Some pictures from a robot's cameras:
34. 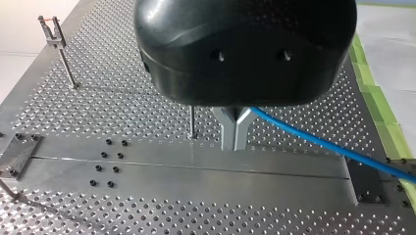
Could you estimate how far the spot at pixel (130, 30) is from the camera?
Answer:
33.3 in
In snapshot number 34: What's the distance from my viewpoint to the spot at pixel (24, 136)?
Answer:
22.5 in
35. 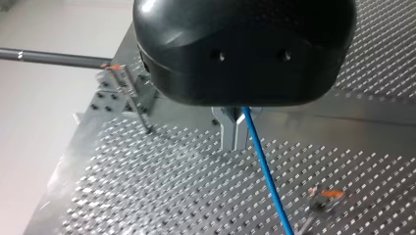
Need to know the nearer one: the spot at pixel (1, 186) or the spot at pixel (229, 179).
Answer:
the spot at pixel (229, 179)
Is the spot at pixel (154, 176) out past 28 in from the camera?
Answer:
no
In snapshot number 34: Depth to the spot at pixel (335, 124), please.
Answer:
24.5 in
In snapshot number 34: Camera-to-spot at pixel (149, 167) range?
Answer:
21.2 in
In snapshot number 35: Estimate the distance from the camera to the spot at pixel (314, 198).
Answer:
17.7 in
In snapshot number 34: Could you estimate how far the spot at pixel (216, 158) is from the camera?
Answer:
21.9 in
